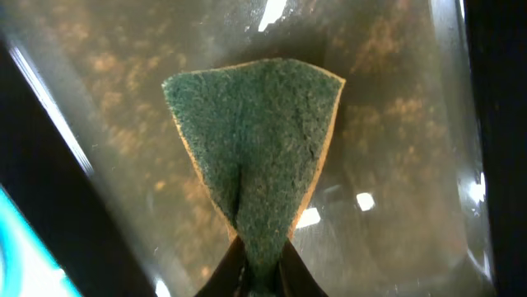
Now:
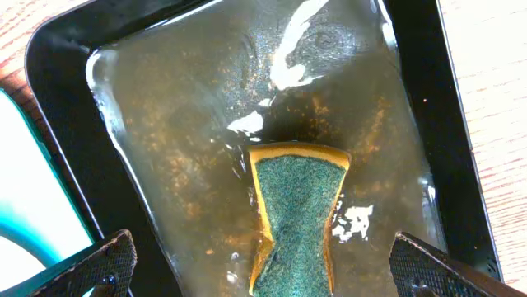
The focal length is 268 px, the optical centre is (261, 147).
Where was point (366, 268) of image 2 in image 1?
[370, 221]
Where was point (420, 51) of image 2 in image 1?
out of view
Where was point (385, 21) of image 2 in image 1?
out of view
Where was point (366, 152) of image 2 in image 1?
[379, 55]
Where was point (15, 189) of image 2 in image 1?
out of view
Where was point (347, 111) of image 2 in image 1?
out of view
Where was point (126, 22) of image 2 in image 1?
out of view
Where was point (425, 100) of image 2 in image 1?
out of view
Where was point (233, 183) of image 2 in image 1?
hidden
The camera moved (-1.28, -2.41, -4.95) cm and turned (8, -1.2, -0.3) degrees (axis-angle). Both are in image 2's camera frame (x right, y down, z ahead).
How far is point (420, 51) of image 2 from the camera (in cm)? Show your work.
Match in image 1: out of view, so can't triangulate
Depth by eye ≈ 12.5 cm
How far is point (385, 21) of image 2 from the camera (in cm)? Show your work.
Match in image 1: out of view, so can't triangulate
Depth by eye ≈ 14.1 cm
